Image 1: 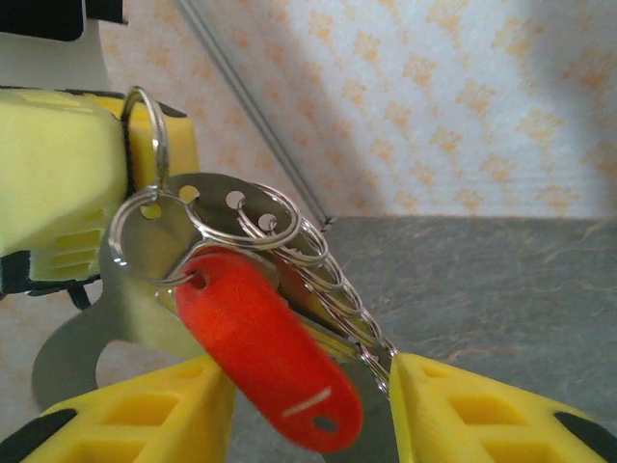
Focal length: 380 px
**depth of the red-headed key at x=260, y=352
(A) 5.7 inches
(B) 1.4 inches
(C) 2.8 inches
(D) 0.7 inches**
C

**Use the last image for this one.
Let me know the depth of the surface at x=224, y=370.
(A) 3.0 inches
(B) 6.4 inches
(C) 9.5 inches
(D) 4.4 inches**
A

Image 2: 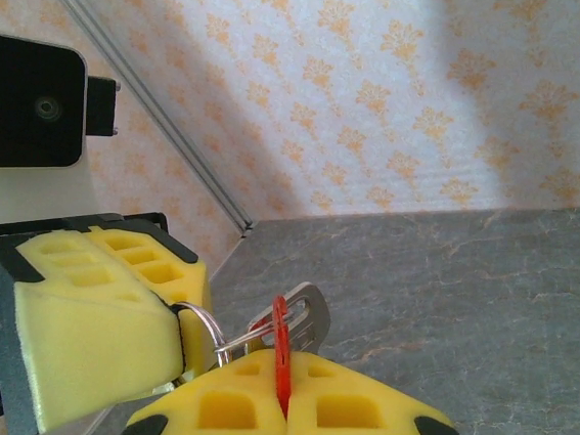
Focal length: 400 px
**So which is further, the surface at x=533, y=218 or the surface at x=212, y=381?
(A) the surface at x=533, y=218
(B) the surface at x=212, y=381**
A

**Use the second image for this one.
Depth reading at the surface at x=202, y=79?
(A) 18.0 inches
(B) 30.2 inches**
B

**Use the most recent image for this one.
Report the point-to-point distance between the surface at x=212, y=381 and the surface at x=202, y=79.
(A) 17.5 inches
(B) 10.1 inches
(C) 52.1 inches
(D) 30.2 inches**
D

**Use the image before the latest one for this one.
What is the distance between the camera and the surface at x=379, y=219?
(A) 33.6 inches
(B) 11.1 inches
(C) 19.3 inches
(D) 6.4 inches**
A

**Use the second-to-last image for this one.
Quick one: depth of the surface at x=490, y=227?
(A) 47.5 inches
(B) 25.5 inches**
B

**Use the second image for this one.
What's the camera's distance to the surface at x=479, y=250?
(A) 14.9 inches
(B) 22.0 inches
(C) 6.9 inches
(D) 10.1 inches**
B

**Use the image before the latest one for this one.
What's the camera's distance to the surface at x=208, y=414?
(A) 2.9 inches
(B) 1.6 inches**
A

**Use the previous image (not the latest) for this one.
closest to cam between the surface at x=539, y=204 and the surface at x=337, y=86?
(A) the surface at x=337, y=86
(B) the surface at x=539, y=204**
B

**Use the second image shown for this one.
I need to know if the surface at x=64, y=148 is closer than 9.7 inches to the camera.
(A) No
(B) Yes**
B

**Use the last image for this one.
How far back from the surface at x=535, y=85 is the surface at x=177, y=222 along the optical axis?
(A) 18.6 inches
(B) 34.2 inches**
A

